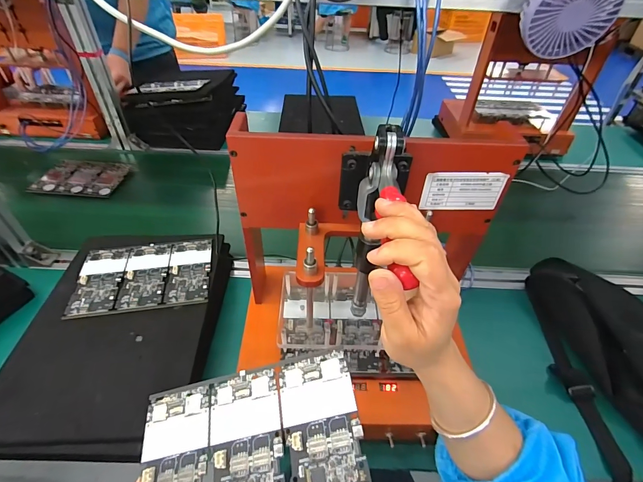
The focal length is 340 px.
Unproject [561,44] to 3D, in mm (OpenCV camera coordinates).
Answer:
(264, -216, 370)

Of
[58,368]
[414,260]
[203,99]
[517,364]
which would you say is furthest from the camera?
[203,99]

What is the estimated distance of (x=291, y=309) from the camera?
19.65 inches

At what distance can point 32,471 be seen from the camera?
105.6 centimetres

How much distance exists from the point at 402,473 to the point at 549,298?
15.25 inches

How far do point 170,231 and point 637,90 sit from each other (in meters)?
2.69

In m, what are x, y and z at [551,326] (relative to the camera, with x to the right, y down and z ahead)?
(0.395, 0.147, 0.578)

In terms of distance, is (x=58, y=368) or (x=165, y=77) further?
(x=165, y=77)

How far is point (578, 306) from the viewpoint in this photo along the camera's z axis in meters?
0.55

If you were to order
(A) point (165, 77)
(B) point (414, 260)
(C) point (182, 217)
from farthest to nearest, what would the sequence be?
(A) point (165, 77), (C) point (182, 217), (B) point (414, 260)

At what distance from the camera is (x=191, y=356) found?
46.6 centimetres

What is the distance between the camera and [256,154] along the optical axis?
35.3 cm

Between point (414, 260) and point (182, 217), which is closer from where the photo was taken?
point (414, 260)

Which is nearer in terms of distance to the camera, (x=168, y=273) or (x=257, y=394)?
(x=257, y=394)

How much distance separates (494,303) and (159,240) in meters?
0.62

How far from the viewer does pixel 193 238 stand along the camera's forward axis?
2.047 feet

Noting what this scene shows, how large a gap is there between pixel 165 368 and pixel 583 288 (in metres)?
0.68

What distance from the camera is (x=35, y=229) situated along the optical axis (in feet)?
2.76

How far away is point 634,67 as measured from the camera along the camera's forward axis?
197.4cm

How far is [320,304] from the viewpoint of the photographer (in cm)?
51.0

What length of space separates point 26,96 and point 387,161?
1301mm

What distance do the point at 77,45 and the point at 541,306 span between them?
114.3 centimetres

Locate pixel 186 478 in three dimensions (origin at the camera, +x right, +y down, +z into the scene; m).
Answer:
(-0.118, 0.208, 0.294)
